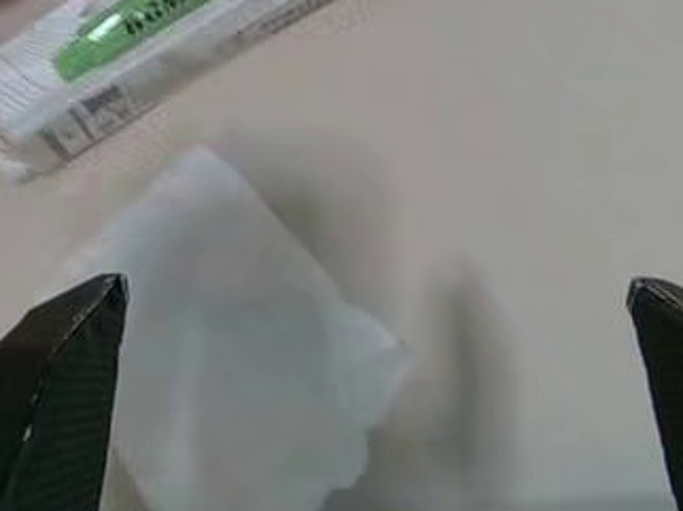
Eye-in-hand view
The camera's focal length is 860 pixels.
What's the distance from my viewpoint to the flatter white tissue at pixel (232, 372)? approximately 211 millimetres
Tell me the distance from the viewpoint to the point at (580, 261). approximately 218 millimetres
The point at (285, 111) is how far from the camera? approximately 228 millimetres
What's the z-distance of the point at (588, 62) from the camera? approximately 231 millimetres
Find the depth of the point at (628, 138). approximately 225 millimetres
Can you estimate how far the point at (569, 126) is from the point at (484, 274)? approximately 47 millimetres
